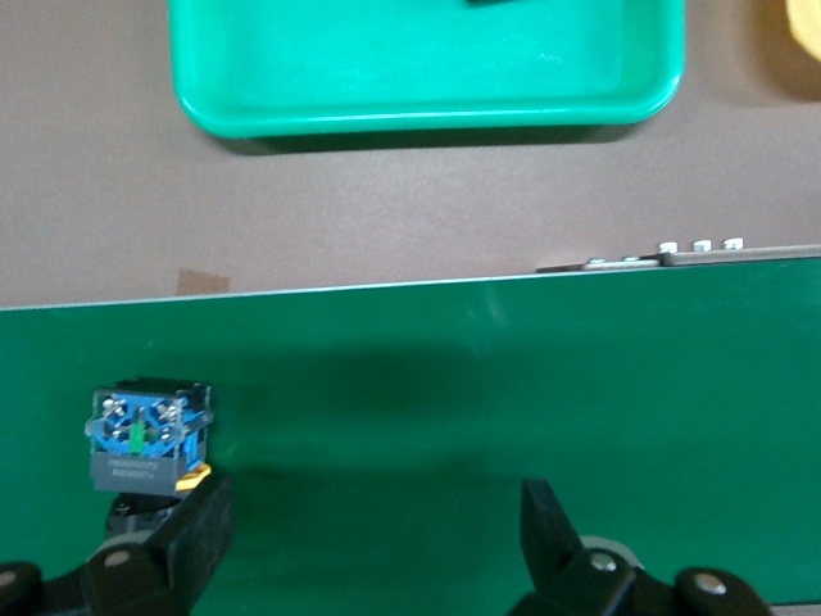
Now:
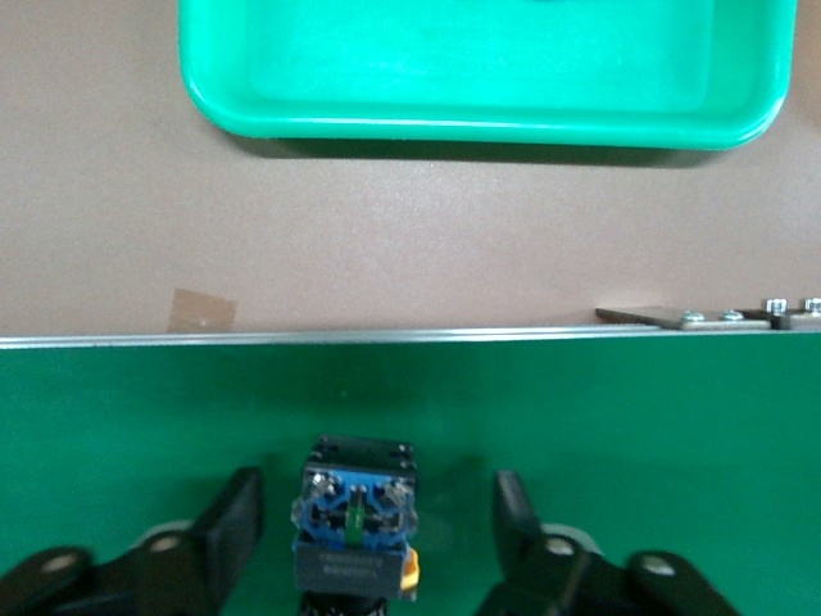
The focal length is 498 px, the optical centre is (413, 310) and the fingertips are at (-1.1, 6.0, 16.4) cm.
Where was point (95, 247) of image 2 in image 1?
[112, 238]
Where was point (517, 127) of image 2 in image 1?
[453, 115]
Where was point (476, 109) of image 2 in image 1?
[419, 104]
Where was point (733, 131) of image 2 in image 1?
[640, 105]
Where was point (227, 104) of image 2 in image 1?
[212, 112]
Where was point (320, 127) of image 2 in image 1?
[288, 126]
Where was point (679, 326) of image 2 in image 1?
[581, 267]
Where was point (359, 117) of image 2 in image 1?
[319, 116]
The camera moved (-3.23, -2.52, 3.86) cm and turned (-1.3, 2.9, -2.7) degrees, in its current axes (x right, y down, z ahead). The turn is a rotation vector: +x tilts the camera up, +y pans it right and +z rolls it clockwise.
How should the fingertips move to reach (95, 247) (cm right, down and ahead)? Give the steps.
Match in image 1: (112, 238)
Lens distortion: small
With the camera's turn undone = (112, 238) rotated by (1.3, -2.9, 2.7) degrees = (79, 209)
Parallax in y = 209 − 247 = -38 px
Pixels from centre = 209 − 310 = -101 px
Depth = (focal length × move down − pixels from centre × move ahead) / parallax = (498 × (-2.52) − (-101) × 3.86) / (-38) = (-1254.96 − (-389.86)) / (-38) = -865.1 / (-38) = 22.8 cm
Right of the camera ≈ -14.7 cm
Down from the camera ≈ -2.9 cm
Offset = (right, down, depth) − fingertips = (-14.7, -2.9, 22.8) − (-1.1, 6.0, 16.4) = (-13.6, -8.9, 6.4) cm
Between the fingers? no
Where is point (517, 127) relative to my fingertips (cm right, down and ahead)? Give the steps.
Match in image 1: (453, 115)
Lens distortion: small
With the camera's turn undone = (453, 115) rotated by (1.3, -2.9, 2.7) degrees = (437, 104)
Parallax in x = 437 − 517 = -80 px
Pixels from centre = 437 − 413 = 24 px
Depth = (focal length × move right − pixels from centre × move ahead) / parallax = (498 × (-3.23) − 24 × 3.86) / (-80) = (-1608.54 − 92.64) / (-80) = -1701.18 / (-80) = 21.3 cm
Right of the camera = (x − centre x) × depth / focal length = (517 − 413) × 21.3 / 498 = 4.4 cm
Down from the camera = (y − centre y) × depth / focal length = (127 − 310) × 21.3 / 498 = -7.8 cm
Offset = (right, down, depth) − fingertips = (4.4, -7.8, 21.3) − (-1.1, 6.0, 16.4) = (5.5, -13.8, 4.9) cm
Between the fingers? no
